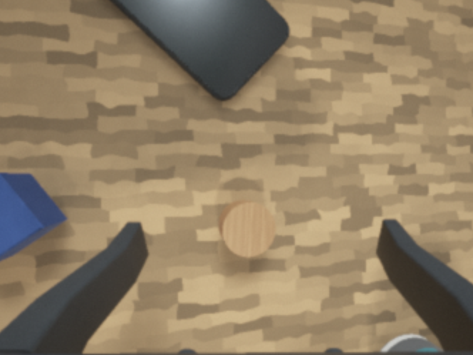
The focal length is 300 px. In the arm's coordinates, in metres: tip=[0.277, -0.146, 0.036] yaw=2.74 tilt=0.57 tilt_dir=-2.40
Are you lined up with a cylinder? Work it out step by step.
Cylinder: pixel (247, 227)
Going straight down, the gripper lands at: (240, 222)
Error right in the picture ~ 0.004 m
Error up in the picture ~ -0.004 m
Picture right, in the arm's axes = (cos(yaw), sin(yaw)) = (cos(2.74), sin(2.74)) = (-0.920, 0.391)
Picture up, in the arm's axes = (-sin(yaw), cos(yaw)) = (-0.391, -0.920)
Move = error right * picture right + error up * picture up = 0.004 * (-0.920, 0.391) + (-0.004) * (-0.391, -0.920) = (-0.002, 0.005) m
Target = tip + move = (0.277, -0.146) + (-0.002, 0.005) = (0.275, -0.141) m
Length of the move = sqrt((-0.002)**2 + 0.005**2) = 0.005 m
Lined up (within 0.02 m)? 0.005 < 0.02, so yes
